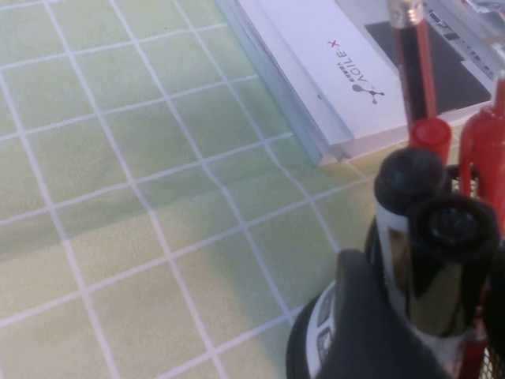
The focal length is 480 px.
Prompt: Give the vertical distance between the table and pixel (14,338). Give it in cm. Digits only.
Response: 0.0

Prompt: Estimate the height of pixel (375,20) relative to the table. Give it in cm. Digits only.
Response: 2.6

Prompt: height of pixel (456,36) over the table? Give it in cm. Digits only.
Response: 2.7

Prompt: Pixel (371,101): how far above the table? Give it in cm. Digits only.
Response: 2.8

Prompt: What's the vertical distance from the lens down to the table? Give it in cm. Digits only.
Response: 21.0

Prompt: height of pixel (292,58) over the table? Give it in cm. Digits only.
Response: 2.5

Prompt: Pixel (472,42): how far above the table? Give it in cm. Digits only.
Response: 2.7

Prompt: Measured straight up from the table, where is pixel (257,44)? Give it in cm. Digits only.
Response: 1.7

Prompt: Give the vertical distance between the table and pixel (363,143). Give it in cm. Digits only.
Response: 2.3

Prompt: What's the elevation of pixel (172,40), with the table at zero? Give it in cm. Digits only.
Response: 0.0

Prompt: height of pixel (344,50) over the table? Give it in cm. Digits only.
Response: 2.7

